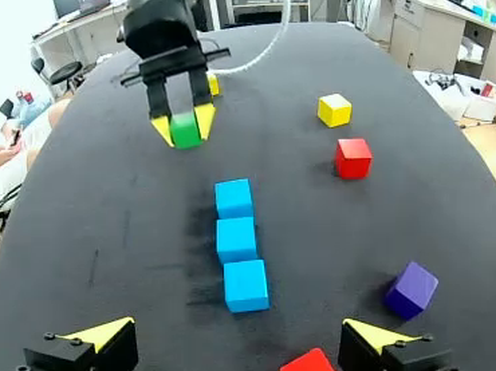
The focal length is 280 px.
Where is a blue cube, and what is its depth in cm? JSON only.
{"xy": [245, 288], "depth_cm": 19.6}
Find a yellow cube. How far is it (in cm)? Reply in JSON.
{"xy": [335, 110], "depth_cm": 30.8}
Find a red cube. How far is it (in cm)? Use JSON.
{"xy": [353, 160], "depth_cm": 25.9}
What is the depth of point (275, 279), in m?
0.230
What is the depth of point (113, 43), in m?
2.397
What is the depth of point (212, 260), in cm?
24.6
